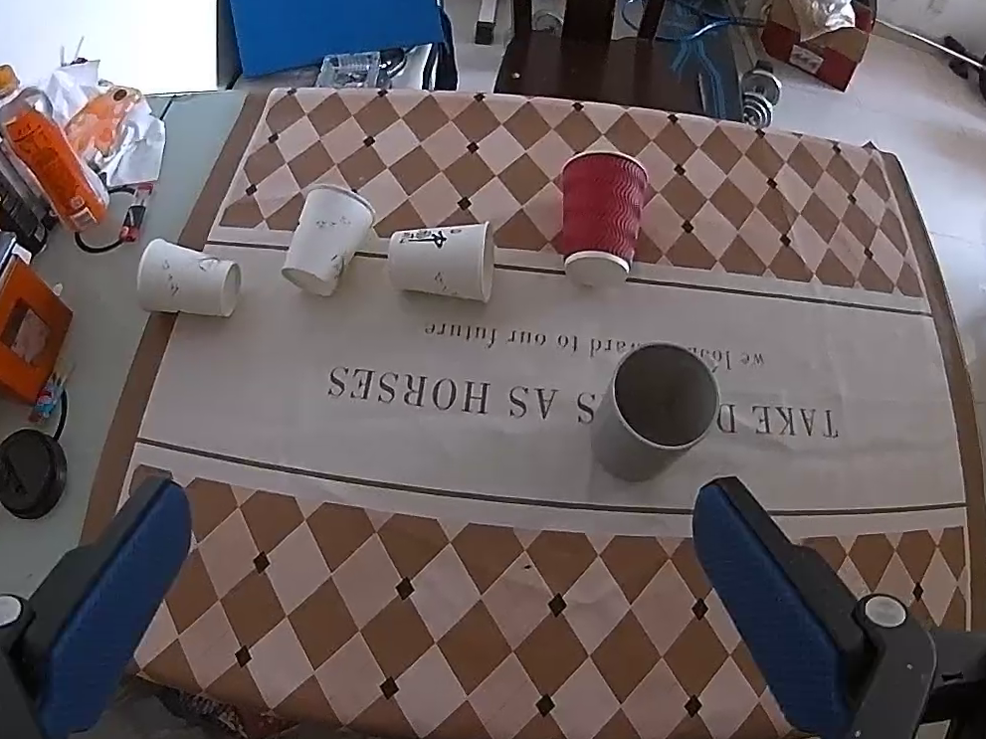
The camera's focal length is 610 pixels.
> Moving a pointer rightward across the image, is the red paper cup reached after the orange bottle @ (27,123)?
Yes.
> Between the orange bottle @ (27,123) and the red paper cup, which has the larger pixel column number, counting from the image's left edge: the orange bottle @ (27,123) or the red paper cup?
The red paper cup.
